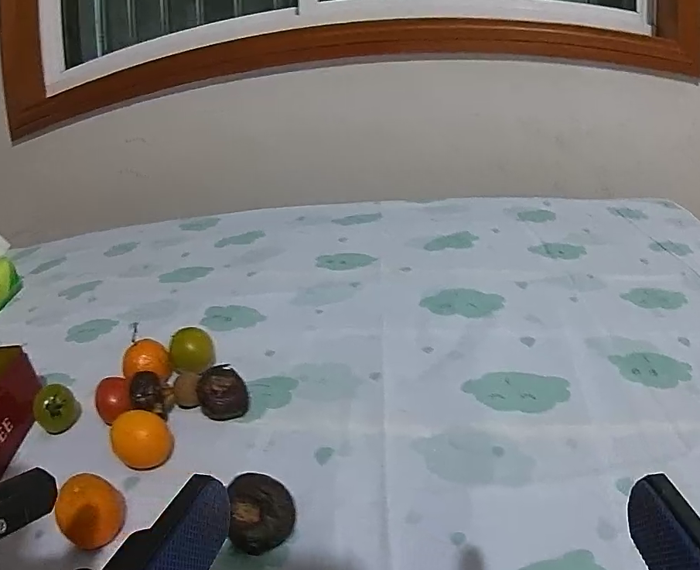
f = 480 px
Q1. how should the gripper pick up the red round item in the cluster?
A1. Gently, with a light squeeze.

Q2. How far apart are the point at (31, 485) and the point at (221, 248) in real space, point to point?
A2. 461 millimetres

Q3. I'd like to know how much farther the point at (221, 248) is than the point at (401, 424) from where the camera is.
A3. 310 millimetres

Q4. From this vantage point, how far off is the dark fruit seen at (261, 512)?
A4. 204 millimetres

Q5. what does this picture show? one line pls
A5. A gripper's view of a cloud-print tablecloth with a cluster of colorful round produce on the left.

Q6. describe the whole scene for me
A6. A table with a white cloth printed with green cloud shapes stands against a plain wall, under a window with a brown frame. Orange, red, green and dark brown round items, which look like fruit and mushrooms, are grouped on the left side. Dark gripper fingers show at the bottom edge, and the right side of the table is clear.

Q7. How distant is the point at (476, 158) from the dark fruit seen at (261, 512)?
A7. 767 millimetres

